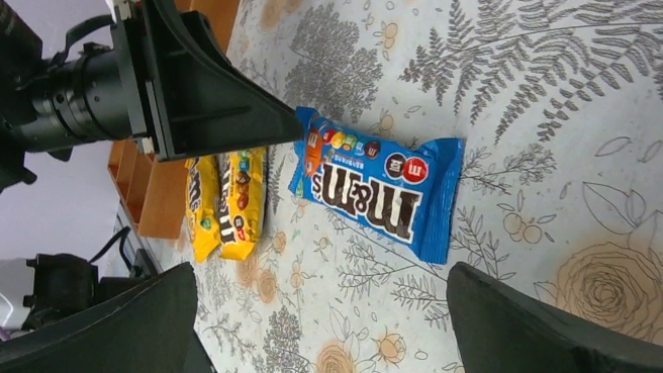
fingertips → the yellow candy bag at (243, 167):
0.24 meters.
